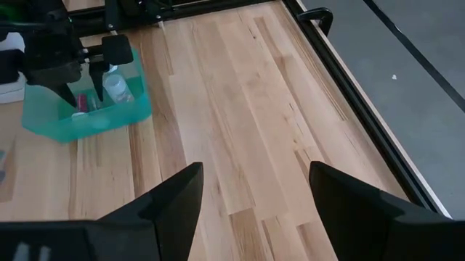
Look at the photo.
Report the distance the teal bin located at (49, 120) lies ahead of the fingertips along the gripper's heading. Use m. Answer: 0.272 m
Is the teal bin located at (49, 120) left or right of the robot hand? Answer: left
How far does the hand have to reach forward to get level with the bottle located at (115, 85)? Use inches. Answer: 11.4 in
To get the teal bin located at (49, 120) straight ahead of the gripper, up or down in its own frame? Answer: down
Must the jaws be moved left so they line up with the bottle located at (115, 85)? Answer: yes
